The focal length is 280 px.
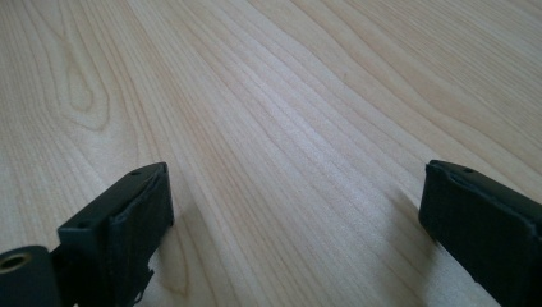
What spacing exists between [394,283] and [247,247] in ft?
0.163

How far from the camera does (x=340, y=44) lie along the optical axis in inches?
5.57

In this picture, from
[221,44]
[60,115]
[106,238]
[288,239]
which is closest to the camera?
[106,238]

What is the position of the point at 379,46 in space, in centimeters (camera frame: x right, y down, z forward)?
(5.5, -5.4, 14.1)

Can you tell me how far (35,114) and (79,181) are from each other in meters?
0.043

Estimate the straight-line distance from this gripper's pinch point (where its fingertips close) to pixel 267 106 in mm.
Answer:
31

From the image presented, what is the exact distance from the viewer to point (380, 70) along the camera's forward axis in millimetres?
133

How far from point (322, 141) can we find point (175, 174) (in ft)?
0.197

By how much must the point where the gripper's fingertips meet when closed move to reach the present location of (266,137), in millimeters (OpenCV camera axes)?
(-10, -13, 3)

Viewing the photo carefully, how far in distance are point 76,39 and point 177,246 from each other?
0.123 metres

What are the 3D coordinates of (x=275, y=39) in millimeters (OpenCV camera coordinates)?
(3, -59, 143)

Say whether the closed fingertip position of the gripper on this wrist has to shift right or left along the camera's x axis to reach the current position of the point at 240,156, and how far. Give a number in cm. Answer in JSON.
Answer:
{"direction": "left", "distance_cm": 2.1}

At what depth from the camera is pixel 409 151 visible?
0.370 ft

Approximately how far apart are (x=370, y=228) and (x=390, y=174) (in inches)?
0.93

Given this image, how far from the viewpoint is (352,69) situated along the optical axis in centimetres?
13.3

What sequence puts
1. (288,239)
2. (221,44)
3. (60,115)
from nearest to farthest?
(288,239), (60,115), (221,44)

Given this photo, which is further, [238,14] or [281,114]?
[238,14]

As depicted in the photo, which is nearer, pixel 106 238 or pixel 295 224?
pixel 106 238

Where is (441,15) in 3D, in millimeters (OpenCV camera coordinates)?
(95, -76, 152)

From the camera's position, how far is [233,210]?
10.1cm

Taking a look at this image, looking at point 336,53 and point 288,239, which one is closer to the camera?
point 288,239

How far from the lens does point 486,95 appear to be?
127 millimetres

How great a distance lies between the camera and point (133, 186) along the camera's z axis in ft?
0.229

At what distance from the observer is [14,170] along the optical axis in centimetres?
10.7

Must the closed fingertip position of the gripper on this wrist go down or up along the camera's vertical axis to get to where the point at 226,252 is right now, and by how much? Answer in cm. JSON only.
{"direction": "down", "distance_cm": 2.7}

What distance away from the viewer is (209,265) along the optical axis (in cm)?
9.2

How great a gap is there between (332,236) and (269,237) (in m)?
0.022
